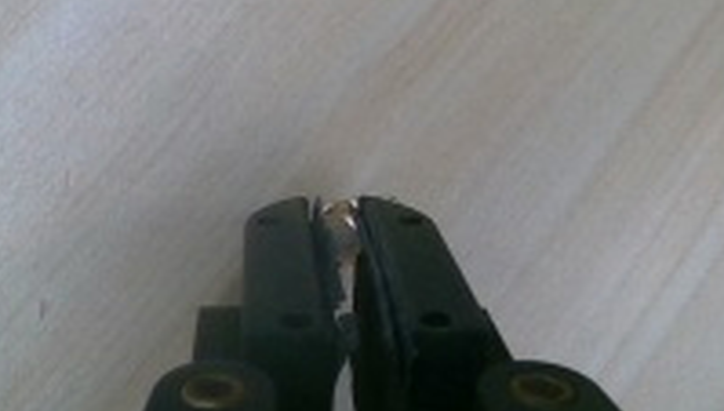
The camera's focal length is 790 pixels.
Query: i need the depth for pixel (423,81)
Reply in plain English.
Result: 13.1 cm from the camera.
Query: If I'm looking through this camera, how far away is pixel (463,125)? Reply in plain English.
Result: 13.3 cm.
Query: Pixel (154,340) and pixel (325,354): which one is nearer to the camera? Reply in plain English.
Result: The nearer one is pixel (325,354).
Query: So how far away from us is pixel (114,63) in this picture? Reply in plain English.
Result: Approximately 11.4 cm.
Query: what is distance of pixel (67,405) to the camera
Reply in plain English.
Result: Roughly 10.7 cm.
